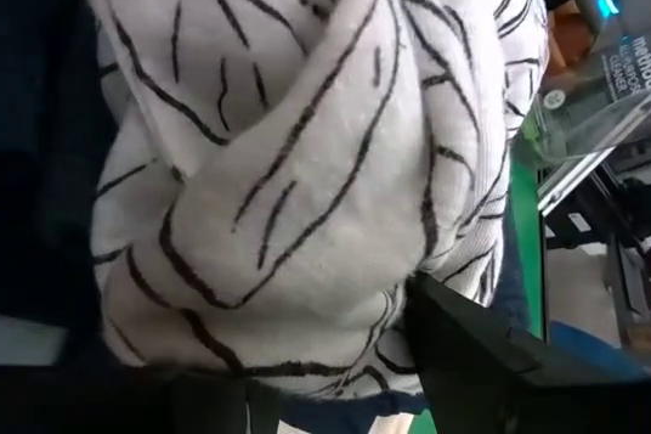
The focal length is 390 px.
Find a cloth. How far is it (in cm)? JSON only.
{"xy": [311, 325], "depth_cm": 7.4}
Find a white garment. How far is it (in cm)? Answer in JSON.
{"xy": [276, 203], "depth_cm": 6.7}
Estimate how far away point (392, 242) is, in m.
0.07
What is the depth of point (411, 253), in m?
0.07
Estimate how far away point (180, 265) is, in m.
0.07
